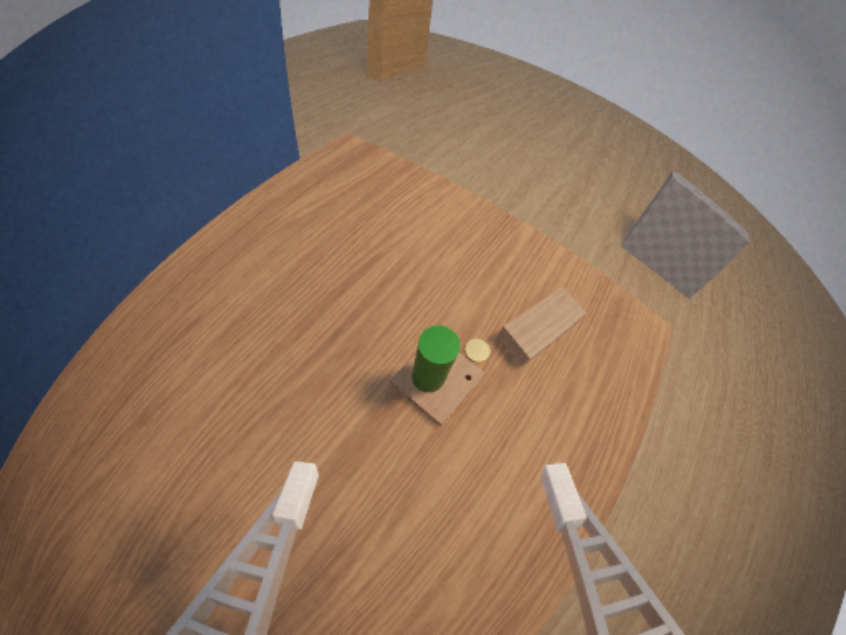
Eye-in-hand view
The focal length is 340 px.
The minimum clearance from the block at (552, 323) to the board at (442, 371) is 3.8 centimeters.
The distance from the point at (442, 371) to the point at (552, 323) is 14.1 centimeters.
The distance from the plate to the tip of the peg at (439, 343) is 6.8 centimeters.
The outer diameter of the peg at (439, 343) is 2.9 centimeters.
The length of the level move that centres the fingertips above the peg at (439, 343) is 9.4 centimeters.
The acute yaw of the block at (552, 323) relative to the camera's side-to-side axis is 35°.
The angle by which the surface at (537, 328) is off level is 0°.
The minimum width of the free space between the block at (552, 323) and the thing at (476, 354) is 1.5 centimeters.
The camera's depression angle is 60°.
